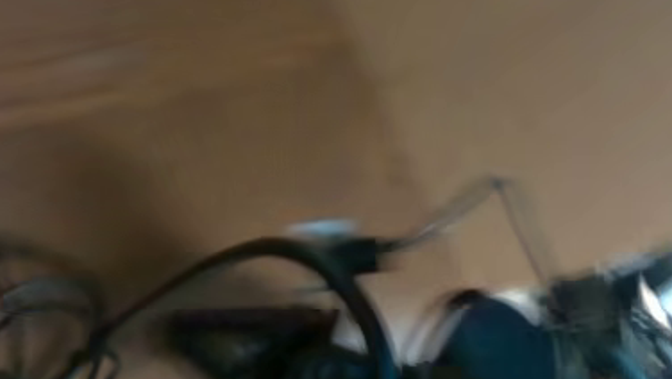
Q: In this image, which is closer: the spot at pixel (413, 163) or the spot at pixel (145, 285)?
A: the spot at pixel (145, 285)
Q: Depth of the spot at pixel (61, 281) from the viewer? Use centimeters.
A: 41.1 centimetres
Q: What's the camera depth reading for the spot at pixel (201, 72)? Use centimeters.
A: 60.4 centimetres
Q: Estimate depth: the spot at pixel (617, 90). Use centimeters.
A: 79.3 centimetres
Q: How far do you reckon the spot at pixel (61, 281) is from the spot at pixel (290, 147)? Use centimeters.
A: 32.8 centimetres
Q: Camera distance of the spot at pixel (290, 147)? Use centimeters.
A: 68.9 centimetres
